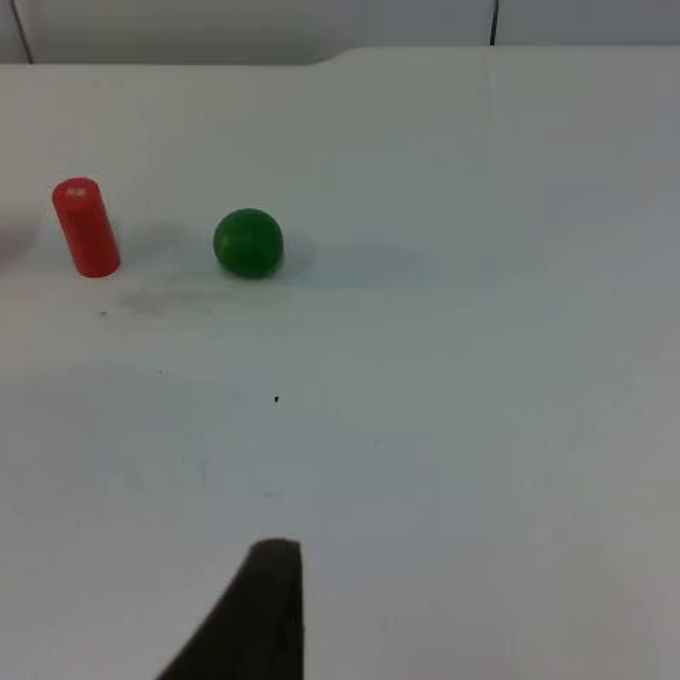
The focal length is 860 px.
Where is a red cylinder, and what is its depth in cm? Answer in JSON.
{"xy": [80, 211], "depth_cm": 52.2}
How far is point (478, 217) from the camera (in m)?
0.60
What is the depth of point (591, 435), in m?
0.47
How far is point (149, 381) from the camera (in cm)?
50.7
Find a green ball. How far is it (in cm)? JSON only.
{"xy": [247, 234], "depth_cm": 53.6}
